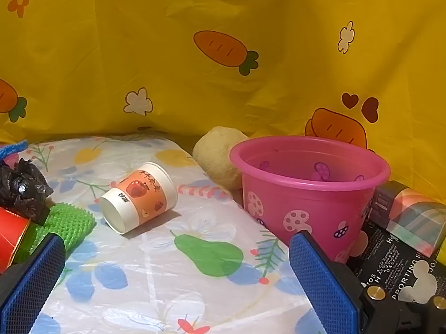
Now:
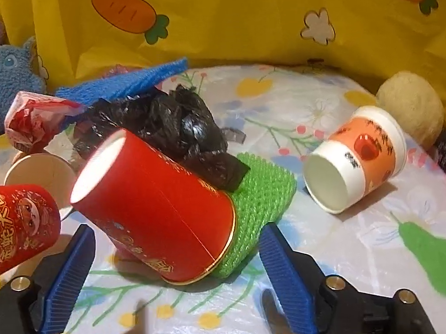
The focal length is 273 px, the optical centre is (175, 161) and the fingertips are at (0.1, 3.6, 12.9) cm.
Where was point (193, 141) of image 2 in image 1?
[17, 193]
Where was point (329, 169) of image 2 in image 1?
[110, 206]
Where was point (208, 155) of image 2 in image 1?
[25, 201]
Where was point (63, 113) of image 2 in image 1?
out of view
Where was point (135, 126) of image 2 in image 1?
out of view
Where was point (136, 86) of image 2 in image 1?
out of view
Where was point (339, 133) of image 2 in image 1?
[121, 182]
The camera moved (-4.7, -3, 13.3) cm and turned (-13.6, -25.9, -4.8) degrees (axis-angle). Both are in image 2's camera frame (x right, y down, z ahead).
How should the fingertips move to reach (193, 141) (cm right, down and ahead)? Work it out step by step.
In image 1: (17, 193)
Lens distortion: too large to triangulate
Depth ≈ 18.9 cm
Right of the camera = (x - centre x) * depth / focal length = (193 - 175) * 18.9 / 273 = 1.2 cm
Down from the camera = (y - centre y) * depth / focal length = (141 - 161) * 18.9 / 273 = -1.4 cm
From the fingertips = (right, down, depth) - fingertips = (1.2, -1.4, 18.9) - (0.1, 3.6, 12.9) = (1.1, -5.0, 6.0) cm
Between the fingers? no
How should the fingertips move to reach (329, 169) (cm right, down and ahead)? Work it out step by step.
In image 1: (110, 206)
Lens distortion: too large to triangulate
Depth ≈ 17.7 cm
Right of the camera ≈ 11.3 cm
Down from the camera ≈ 0.6 cm
From the fingertips = (right, down, depth) - fingertips = (11.3, 0.6, 17.7) - (0.1, 3.6, 12.9) = (11.2, -3.0, 4.8) cm
Between the fingers? no
